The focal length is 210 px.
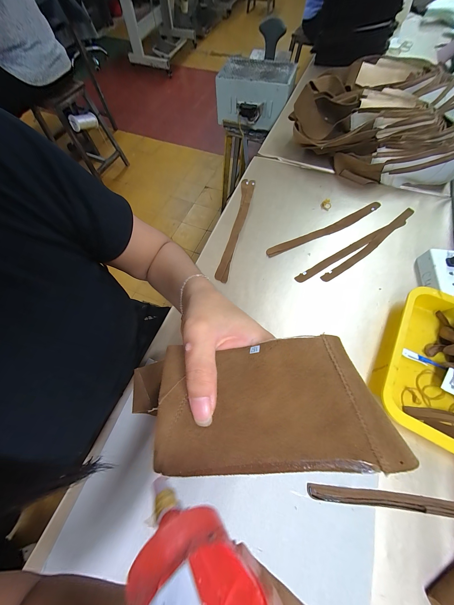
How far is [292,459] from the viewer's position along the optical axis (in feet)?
0.39

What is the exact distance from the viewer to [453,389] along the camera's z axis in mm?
334

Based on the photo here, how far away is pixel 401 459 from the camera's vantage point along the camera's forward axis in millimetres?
111

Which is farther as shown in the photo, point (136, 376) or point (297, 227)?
point (297, 227)

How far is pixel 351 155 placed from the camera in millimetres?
541

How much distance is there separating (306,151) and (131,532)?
88.3 centimetres

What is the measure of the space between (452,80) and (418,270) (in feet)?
1.94

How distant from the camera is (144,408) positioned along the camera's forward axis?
1.078ft

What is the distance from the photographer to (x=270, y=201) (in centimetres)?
54.8

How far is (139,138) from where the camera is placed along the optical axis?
1767 mm

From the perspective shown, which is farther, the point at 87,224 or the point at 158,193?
the point at 158,193

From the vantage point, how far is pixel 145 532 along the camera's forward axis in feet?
0.94

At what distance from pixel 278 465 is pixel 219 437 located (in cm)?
3.7

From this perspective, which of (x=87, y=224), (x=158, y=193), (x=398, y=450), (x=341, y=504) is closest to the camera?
(x=398, y=450)

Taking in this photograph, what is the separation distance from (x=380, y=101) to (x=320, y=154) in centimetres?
17.1

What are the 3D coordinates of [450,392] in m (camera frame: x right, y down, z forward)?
(0.357, 0.144, 0.336)

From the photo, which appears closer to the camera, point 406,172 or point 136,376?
point 136,376

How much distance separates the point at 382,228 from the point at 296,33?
192.5 centimetres

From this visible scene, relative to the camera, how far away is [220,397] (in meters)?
0.14

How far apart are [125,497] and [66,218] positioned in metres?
0.38

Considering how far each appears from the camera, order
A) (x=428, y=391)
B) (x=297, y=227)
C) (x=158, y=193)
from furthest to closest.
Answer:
(x=158, y=193), (x=297, y=227), (x=428, y=391)

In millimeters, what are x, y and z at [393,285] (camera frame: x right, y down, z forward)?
(350, -35, 441)

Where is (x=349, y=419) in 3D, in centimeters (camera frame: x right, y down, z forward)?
(6.8, 6.5, 11.6)
